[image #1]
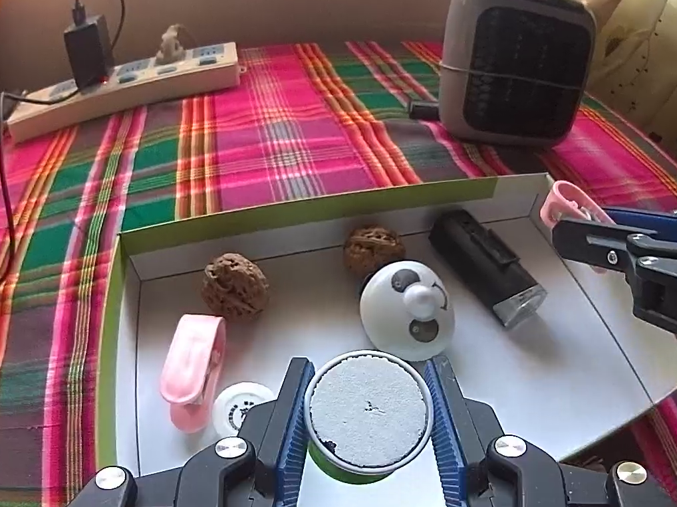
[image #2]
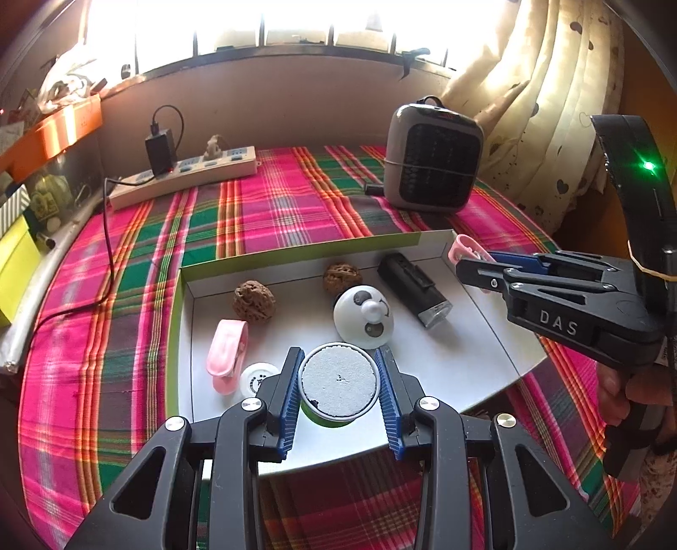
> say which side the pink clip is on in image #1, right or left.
right
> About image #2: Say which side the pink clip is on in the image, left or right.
right
